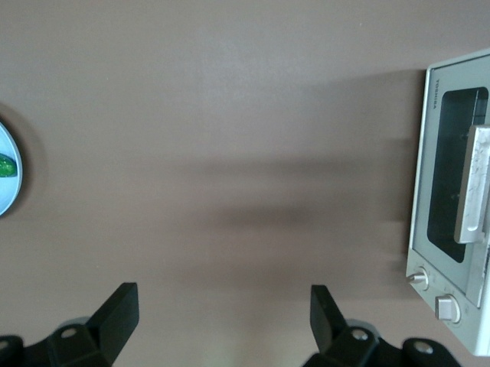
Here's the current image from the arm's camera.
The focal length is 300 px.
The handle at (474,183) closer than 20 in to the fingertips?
Yes.
